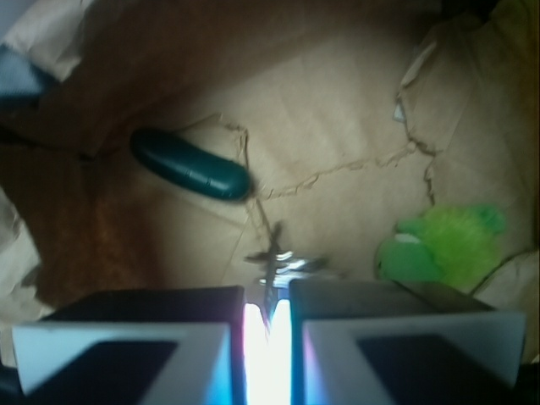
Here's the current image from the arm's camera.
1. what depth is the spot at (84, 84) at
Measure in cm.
11.1 cm.
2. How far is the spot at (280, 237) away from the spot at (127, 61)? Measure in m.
0.124 m.
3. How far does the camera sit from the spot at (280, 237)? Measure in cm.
17.3 cm.
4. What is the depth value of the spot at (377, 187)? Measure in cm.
17.1 cm.
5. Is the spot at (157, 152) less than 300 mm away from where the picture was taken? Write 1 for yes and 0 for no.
1
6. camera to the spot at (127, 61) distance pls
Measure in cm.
12.4 cm.
